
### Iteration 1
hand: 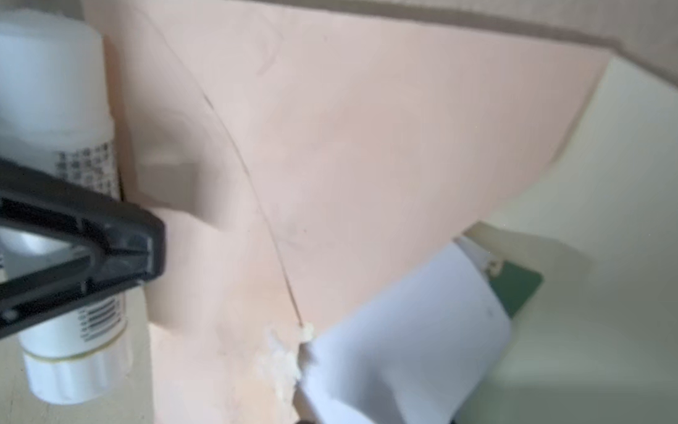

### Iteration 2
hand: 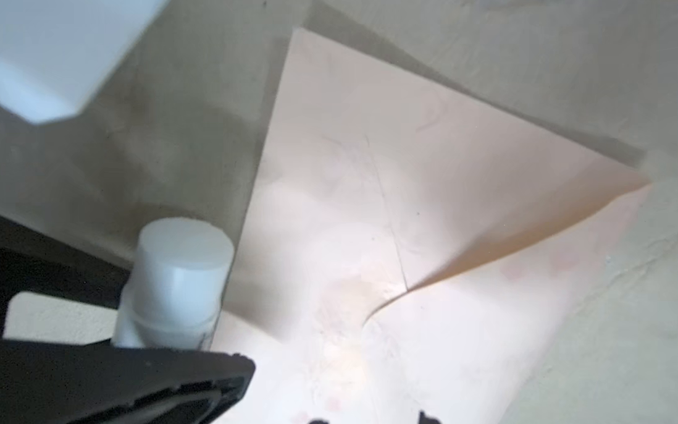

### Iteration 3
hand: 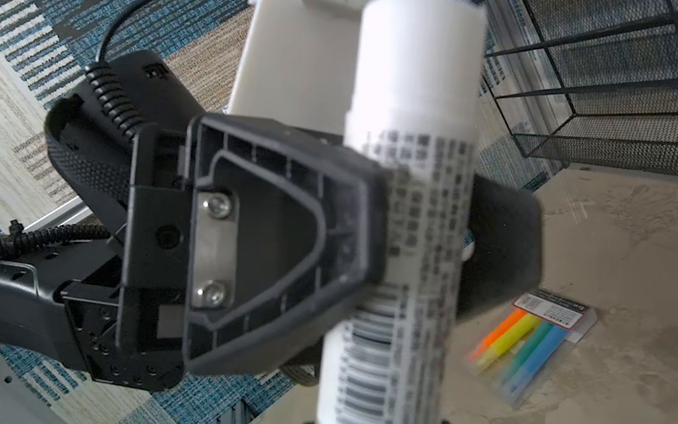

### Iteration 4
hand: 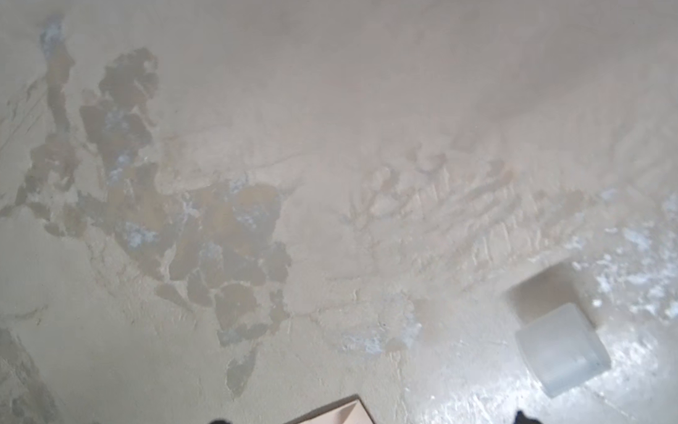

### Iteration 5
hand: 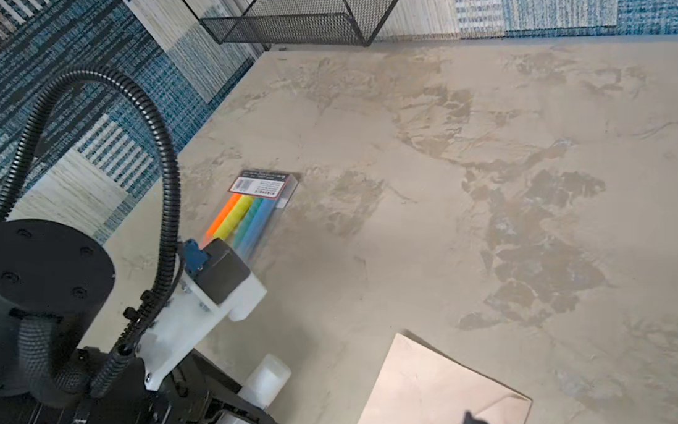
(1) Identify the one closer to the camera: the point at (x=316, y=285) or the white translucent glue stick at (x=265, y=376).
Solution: the white translucent glue stick at (x=265, y=376)
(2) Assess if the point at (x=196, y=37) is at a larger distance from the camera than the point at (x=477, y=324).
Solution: yep
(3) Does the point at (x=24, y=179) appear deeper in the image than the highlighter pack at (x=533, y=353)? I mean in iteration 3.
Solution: yep
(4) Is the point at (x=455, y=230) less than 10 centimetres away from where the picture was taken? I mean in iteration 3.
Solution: yep
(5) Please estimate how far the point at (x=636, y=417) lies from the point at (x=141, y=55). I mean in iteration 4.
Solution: 26.5 centimetres
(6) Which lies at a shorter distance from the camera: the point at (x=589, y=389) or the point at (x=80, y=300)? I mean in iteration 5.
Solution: the point at (x=80, y=300)
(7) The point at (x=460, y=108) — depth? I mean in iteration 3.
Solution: 6.9 centimetres
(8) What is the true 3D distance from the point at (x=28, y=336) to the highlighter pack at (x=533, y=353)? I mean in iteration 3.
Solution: 43.8 centimetres
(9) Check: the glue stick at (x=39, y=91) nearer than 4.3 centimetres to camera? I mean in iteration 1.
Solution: nope
